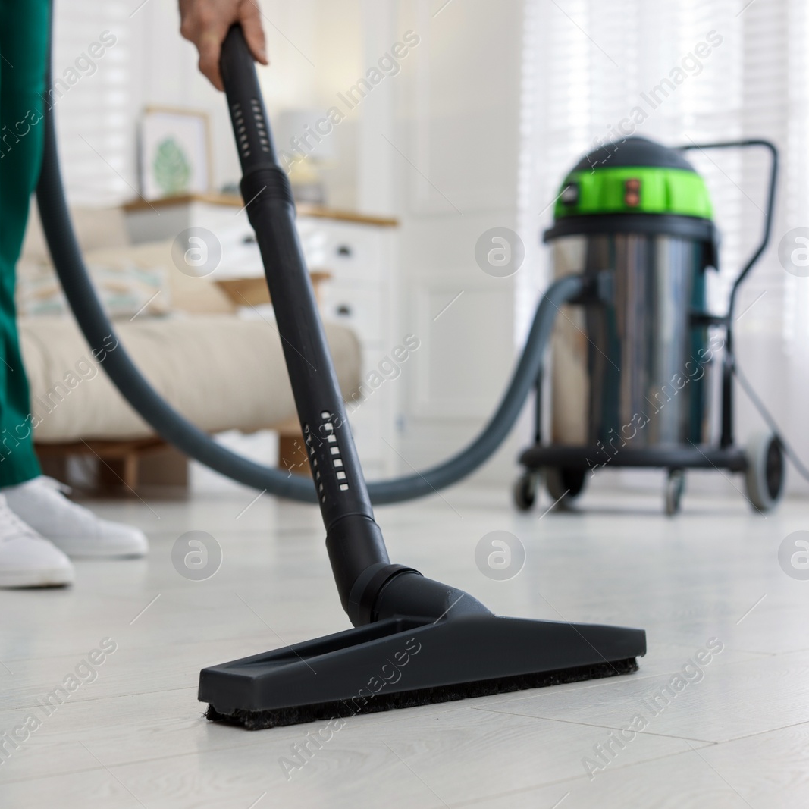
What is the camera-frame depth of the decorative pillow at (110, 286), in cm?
311.1
